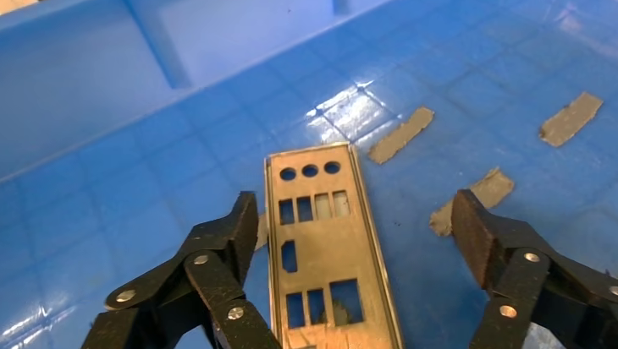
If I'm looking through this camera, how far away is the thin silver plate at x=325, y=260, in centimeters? ~15.3 cm
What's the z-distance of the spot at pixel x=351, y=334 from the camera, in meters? ~0.135 m
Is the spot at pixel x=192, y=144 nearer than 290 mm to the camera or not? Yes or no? Yes
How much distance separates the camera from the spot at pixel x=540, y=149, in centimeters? ~17.6 cm
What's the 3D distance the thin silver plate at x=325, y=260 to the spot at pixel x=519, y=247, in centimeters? ~7.4 cm
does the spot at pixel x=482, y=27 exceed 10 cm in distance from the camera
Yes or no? Yes
